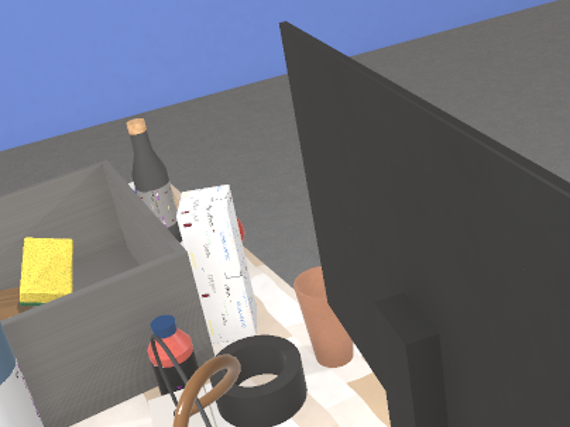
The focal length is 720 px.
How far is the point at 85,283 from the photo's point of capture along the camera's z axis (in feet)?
3.894

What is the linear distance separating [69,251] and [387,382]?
628 mm

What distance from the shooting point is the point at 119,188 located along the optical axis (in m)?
1.121

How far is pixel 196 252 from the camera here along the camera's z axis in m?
0.926

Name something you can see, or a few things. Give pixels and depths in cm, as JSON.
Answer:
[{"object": "box", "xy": [217, 262], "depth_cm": 93.3}, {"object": "sponge", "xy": [45, 269], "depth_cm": 101.4}, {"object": "bottle", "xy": [153, 178], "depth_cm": 119.0}]

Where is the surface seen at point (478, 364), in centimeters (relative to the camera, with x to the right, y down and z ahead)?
(11.9, 9.3, 45.4)

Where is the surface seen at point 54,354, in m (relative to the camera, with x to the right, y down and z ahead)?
(-0.275, 0.168, 0.848)

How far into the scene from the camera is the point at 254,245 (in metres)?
2.621

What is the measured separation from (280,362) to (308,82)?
400 mm

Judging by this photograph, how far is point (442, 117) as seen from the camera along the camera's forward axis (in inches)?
15.88

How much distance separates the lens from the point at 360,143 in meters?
0.549

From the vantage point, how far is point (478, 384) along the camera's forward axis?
0.464 metres

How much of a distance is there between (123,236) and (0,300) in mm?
259

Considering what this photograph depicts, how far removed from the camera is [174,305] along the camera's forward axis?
902mm
